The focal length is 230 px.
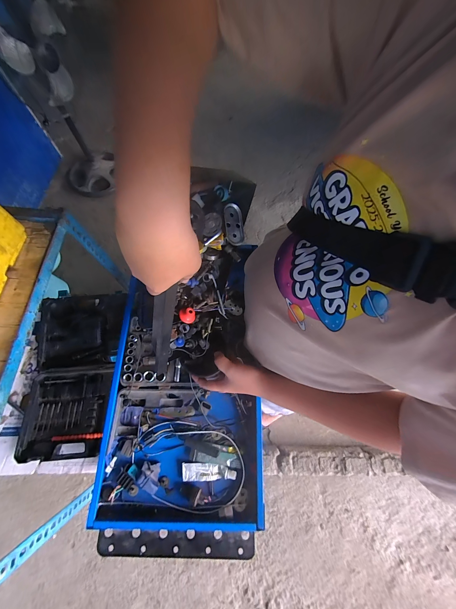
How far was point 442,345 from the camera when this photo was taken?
6.22 inches

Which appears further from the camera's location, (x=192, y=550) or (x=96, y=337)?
(x=96, y=337)

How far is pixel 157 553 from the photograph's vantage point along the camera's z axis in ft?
1.482

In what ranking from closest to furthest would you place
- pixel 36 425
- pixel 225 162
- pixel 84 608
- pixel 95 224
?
pixel 36 425
pixel 84 608
pixel 95 224
pixel 225 162

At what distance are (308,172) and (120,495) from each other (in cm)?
206.2

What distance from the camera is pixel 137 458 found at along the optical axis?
50.5 cm

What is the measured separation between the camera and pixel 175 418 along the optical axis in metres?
0.540

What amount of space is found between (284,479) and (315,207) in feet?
4.296

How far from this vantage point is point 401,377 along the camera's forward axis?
0.631 ft

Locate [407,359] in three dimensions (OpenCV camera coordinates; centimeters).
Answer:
(13.7, 4.2, 17.7)

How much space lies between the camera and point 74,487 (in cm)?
107.3

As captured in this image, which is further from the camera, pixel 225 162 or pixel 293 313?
pixel 225 162

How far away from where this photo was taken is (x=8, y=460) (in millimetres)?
781

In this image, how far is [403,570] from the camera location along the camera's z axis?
100.6 centimetres

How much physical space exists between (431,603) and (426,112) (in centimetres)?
176.4

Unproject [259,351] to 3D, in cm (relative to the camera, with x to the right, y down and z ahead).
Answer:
(5.7, 8.5, 41.7)

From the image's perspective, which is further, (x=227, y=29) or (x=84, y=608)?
(x=84, y=608)

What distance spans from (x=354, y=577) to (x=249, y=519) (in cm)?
105.8

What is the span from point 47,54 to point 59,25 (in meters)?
0.120

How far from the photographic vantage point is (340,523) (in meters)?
1.052

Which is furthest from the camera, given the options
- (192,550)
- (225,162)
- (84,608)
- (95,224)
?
(225,162)

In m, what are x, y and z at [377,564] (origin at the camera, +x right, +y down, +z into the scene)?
(0.654, 1.140, 1.015)

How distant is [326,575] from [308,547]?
11.1 centimetres
